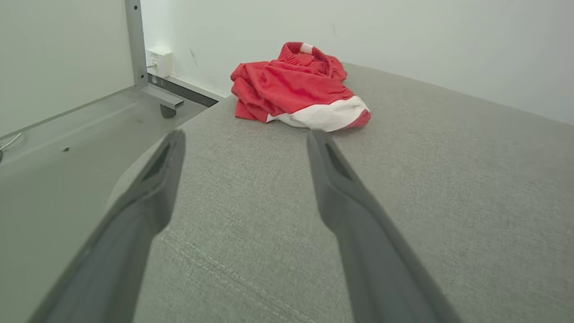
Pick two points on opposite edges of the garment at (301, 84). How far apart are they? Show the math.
True size ≈ 15.2 cm
Endpoints: (231, 75), (353, 92)
Apparent size = √((353 - 231)² + (92 - 75)²) = 123 px
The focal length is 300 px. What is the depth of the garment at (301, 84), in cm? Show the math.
Distance from the camera = focal length × true size / apparent size = 300 × 15.2 / 123 = 37.1 cm
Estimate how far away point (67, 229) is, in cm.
61.2
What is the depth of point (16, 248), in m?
0.562
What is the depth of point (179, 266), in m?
0.226
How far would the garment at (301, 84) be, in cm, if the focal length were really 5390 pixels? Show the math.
Distance from the camera = focal length × true size / apparent size = 5390 × 15.2 / 123 = 666.1 cm
